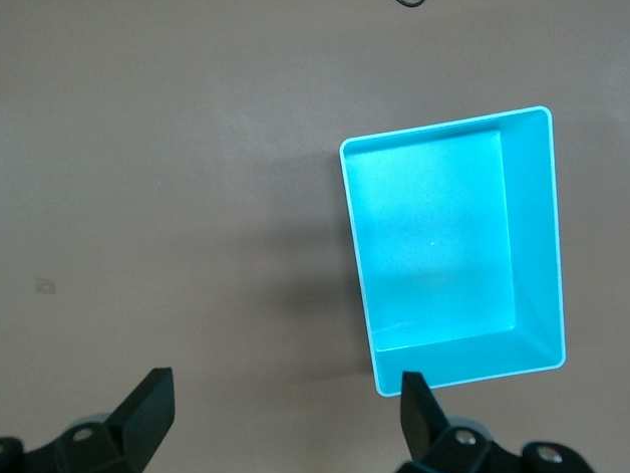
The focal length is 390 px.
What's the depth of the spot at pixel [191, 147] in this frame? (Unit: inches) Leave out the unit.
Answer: 20.9
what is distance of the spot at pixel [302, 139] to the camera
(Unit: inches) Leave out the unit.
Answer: 20.9
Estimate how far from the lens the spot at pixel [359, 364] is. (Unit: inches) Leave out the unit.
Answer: 23.0
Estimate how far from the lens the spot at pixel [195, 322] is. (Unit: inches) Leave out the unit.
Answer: 22.5
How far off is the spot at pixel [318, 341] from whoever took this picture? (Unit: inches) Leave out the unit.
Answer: 22.8
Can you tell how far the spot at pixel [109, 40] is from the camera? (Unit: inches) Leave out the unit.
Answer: 20.0
